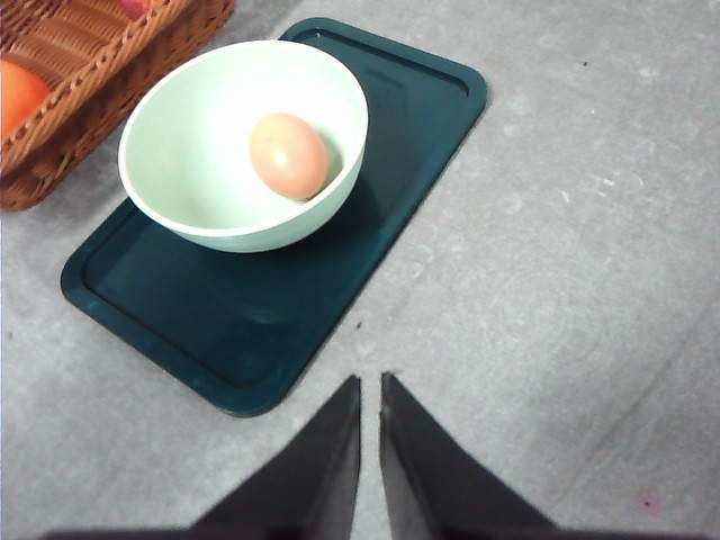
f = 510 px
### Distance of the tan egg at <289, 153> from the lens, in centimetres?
28.1

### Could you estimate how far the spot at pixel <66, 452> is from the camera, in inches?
10.4

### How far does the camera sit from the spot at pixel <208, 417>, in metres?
0.265

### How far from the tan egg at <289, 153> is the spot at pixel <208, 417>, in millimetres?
147

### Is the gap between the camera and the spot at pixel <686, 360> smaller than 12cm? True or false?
False.

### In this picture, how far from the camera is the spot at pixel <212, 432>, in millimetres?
262

